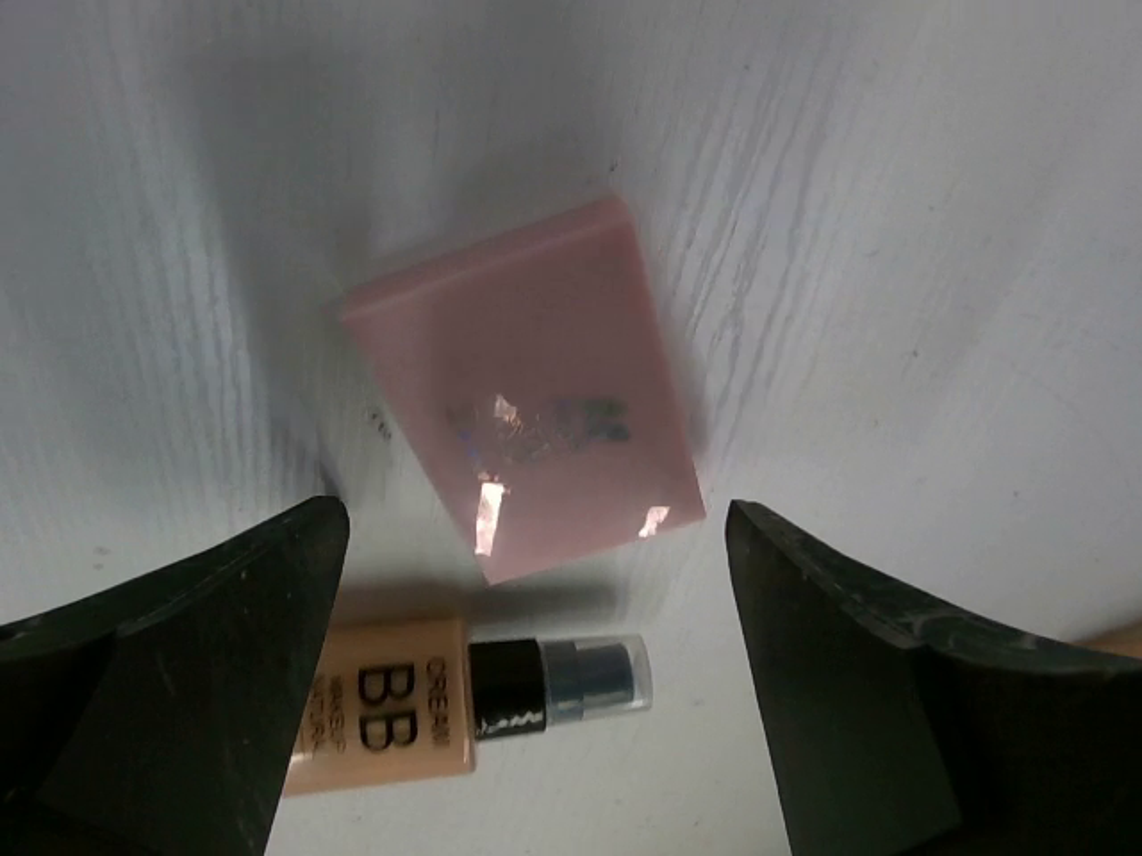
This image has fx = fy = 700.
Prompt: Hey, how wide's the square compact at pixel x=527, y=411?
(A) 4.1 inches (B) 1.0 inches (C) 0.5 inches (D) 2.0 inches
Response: D

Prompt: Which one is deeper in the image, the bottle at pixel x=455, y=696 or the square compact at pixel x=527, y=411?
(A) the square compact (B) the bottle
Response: B

